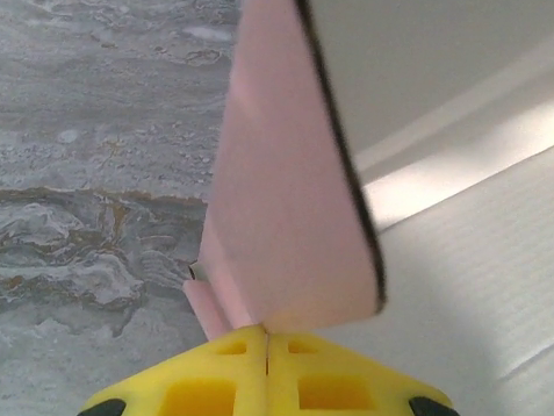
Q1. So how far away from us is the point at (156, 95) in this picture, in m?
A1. roughly 0.252 m

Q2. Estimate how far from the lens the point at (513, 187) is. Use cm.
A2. roughly 20.5 cm

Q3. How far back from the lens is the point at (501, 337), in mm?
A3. roughly 169 mm

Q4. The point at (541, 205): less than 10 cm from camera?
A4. no

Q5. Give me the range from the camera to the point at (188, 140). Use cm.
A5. roughly 23.0 cm

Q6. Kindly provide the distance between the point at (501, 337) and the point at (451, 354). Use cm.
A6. roughly 2.0 cm

